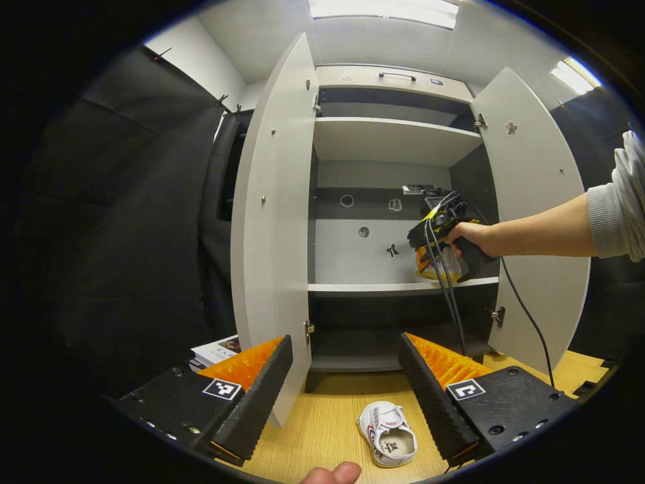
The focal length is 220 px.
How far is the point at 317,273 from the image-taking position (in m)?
0.69

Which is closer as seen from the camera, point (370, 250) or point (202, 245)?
point (370, 250)

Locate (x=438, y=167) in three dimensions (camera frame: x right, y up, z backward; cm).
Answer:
(39.8, 30.5, -63.3)

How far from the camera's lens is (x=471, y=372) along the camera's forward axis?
2.75 inches

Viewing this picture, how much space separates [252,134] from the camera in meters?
0.18

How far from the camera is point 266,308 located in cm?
21.4

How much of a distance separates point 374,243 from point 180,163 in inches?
32.86

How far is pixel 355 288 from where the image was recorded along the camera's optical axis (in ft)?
1.28

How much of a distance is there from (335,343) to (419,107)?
816 millimetres

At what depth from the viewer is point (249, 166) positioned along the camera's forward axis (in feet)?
0.59

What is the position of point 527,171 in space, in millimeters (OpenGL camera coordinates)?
(389, 163, -249)

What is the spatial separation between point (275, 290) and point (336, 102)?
0.62 m

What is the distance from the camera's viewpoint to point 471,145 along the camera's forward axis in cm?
43.5

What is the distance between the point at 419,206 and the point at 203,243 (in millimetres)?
843

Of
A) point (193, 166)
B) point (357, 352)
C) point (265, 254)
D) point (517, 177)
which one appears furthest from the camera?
point (193, 166)

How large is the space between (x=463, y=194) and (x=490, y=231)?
0.39 m

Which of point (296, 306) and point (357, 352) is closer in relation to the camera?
point (296, 306)

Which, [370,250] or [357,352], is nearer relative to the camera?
[357,352]

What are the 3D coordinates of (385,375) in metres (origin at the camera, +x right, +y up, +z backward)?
(0.159, -0.418, -0.464)

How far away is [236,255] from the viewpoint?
0.18 m

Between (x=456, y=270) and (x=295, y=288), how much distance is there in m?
0.30

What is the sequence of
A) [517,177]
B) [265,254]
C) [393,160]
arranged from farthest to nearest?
[393,160], [517,177], [265,254]

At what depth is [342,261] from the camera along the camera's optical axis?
0.68 m
